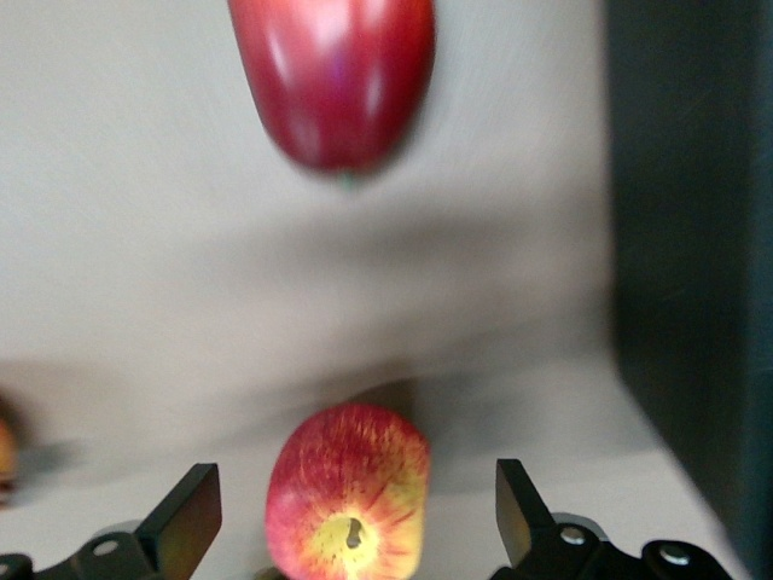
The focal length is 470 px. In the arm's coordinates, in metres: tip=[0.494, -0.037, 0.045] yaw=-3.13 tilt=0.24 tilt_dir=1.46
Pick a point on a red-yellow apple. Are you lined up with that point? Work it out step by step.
Red-yellow apple: at (347, 488)
Going straight down, the gripper lands at: (365, 439)
Gap right in the picture ≈ -0.006 m
Gap up in the picture ≈ -0.011 m
Picture right, in the arm's axes = (cos(yaw), sin(yaw)) = (cos(-3.13), sin(-3.13)) = (-1.000, -0.012)
Picture up, in the arm's axes = (-sin(yaw), cos(yaw)) = (0.012, -1.000)
Move = gap right × picture right + gap up × picture up = -0.006 × (-1.000, -0.012) + (-0.011) × (0.012, -1.000) = (0.006, 0.011) m
Target = tip + move = (0.494, -0.037) + (0.006, 0.011) = (0.500, -0.026) m
Distance to move = √(0.006² + 0.011²) = 0.013 m
Lined up (within 0.02 m)? 0.013 < 0.02, so yes
